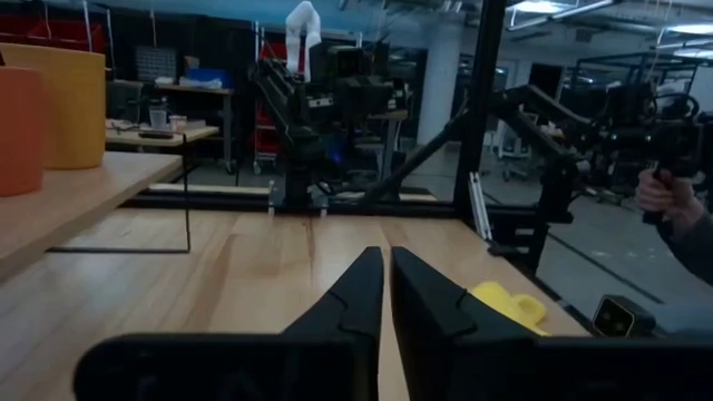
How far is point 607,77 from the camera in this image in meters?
4.473

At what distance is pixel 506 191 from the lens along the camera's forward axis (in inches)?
140.66

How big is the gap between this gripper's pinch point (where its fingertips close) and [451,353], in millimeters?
51

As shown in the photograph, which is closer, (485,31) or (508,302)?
(508,302)

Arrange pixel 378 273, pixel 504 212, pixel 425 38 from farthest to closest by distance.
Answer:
pixel 425 38, pixel 504 212, pixel 378 273

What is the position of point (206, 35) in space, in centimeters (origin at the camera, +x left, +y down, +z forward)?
(151.3, -167.5, 354.8)

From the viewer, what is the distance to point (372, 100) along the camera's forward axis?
1.694ft

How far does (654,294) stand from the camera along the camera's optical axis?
219.4cm

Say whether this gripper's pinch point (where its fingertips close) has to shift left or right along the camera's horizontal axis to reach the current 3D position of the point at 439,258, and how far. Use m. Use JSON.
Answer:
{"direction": "right", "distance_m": 0.122}

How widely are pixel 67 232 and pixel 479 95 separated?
69.8cm

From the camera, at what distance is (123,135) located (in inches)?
68.91

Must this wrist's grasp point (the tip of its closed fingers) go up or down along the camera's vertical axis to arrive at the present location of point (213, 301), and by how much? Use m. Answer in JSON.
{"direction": "down", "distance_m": 0.099}

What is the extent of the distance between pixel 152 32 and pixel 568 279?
4187 millimetres

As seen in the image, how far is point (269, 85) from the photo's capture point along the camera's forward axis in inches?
31.04

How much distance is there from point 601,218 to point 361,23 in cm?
336.3

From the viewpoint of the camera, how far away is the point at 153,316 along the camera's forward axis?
15.57 inches

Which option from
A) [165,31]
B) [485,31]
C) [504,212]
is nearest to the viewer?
[485,31]

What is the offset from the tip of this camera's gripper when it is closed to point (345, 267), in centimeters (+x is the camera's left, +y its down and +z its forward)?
(3.0, 7.7, 43.1)

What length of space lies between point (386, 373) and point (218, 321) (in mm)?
192

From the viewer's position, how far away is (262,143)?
11.881ft

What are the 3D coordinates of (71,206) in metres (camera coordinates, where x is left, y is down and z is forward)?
(0.234, 0.002, 0.290)

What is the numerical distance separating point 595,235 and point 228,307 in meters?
3.498

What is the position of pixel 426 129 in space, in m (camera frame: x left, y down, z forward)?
(-0.834, -0.926, 4.506)

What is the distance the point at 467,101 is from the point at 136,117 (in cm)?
226.1

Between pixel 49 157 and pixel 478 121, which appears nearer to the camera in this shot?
pixel 49 157

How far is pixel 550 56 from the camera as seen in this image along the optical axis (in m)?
4.449
